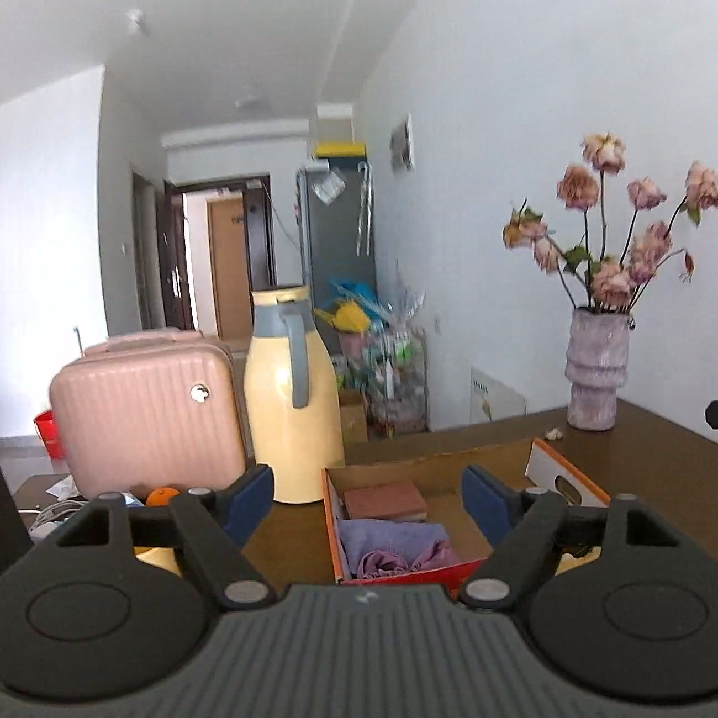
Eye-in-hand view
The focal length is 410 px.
Using depth, how far is the lilac cloth located at column 406, row 539 from the cardboard box located at column 529, row 462 (mm)? No need to be exact. 265
Which is the more faraway one, the yellow thermos jug or the lilac cloth located at column 406, row 539? yellow thermos jug
The yellow thermos jug — how wide is it in reality (mm)? No need to be exact. 133
